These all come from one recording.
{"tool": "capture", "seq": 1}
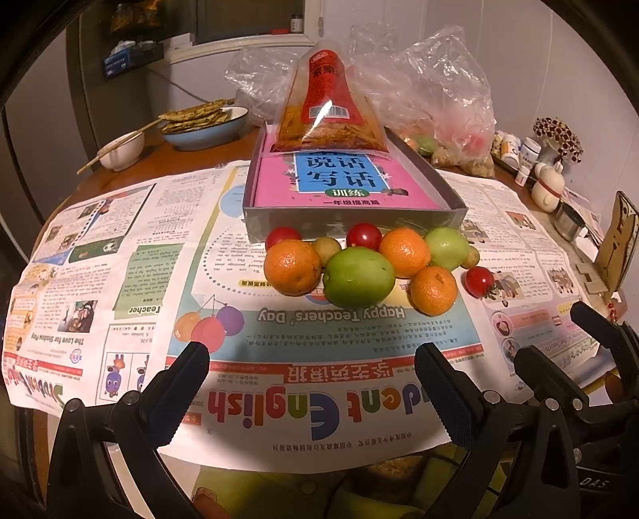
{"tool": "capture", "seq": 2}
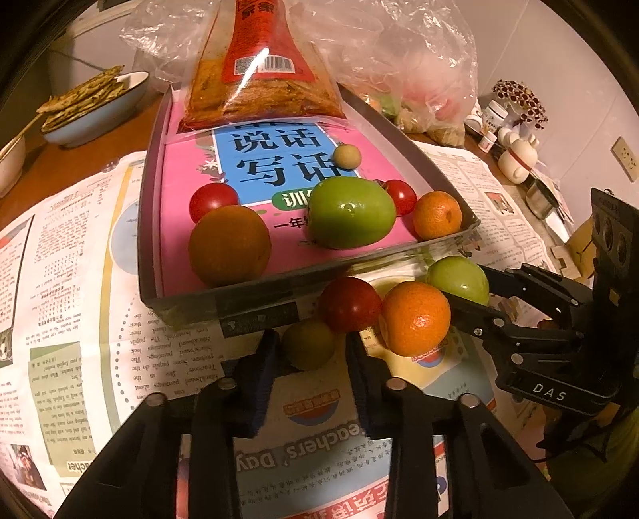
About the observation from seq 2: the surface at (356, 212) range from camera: 12.5 cm.
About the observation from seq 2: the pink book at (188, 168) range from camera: 16.5 cm.
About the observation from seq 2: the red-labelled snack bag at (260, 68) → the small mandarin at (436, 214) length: 20.8 cm.
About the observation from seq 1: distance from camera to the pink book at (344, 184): 28.5 cm.
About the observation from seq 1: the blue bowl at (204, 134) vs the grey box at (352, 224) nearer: The grey box.
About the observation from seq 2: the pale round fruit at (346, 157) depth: 18.6 cm.
